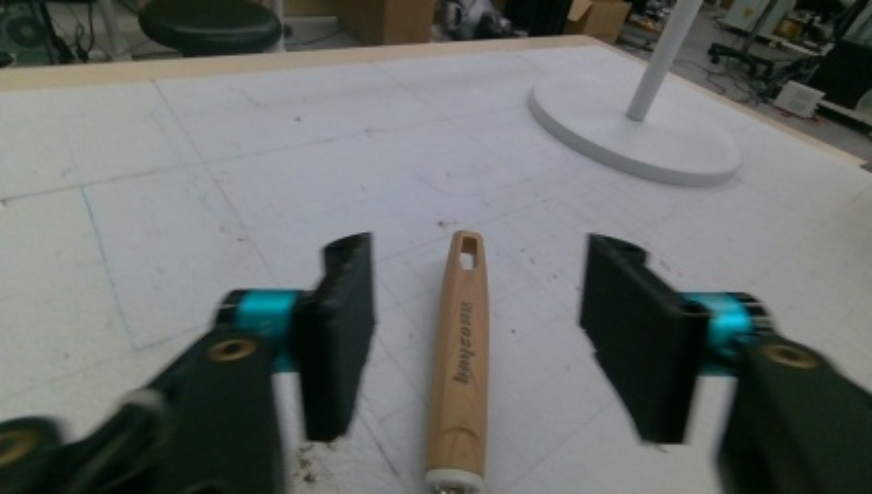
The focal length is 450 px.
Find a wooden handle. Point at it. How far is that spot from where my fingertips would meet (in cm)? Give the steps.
Where the fingertips would meet: pixel (474, 276), depth ≈ 11.4 cm
Wooden handle: pixel (459, 398), depth ≈ 17.0 cm
Ahead = object depth − fingertip depth = 17.0 − 11.4 = 5.6 cm
Right of the fingertips ≈ -0.1 cm
Down from the fingertips ≈ 5.0 cm
Straight-line distance = √(ahead² + right² + down²) = √(5.6² + (-0.1)² + 5.0²) = 7.5 cm
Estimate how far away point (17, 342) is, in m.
0.176
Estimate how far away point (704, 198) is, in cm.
36.4
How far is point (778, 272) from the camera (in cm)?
30.2
